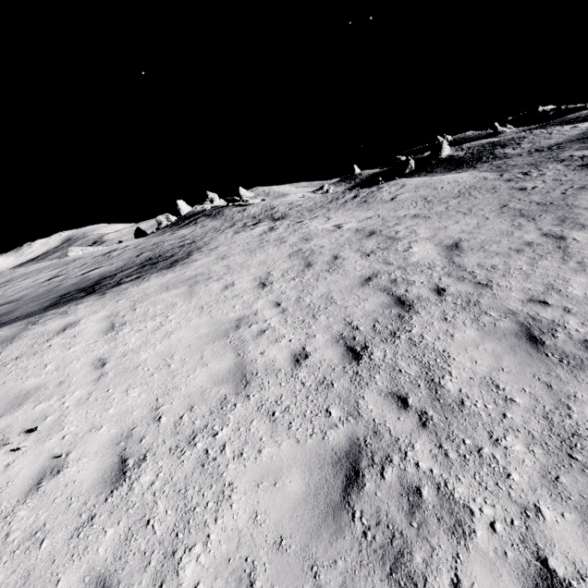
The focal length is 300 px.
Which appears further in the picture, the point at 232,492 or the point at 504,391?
the point at 504,391

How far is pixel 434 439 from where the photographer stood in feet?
12.8

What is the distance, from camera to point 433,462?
143 inches

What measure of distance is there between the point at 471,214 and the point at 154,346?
45.6 feet

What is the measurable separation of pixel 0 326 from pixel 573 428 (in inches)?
494

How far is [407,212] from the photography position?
17.3 m

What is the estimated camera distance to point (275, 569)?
9.76ft

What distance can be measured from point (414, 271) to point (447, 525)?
678 centimetres

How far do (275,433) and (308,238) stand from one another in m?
11.1

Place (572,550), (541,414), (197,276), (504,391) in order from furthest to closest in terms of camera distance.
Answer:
(197,276)
(504,391)
(541,414)
(572,550)

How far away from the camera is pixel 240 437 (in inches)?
170

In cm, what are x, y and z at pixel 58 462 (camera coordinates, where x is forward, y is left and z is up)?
(428, 341, -244)

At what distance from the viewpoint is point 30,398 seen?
5.43 m

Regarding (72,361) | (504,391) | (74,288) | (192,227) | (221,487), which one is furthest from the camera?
(192,227)

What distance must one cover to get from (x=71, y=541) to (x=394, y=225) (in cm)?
1495

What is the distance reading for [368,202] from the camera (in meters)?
23.4

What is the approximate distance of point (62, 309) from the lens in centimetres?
851

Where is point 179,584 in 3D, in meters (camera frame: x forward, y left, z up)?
(2.94, 1.13, -2.88)

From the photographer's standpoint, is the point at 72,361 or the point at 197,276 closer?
the point at 72,361

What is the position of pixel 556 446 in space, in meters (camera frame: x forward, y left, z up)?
(3.60, -3.19, -1.85)

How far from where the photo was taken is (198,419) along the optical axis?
4.68 metres

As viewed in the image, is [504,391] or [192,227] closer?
[504,391]

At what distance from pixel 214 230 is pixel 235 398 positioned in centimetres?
2086
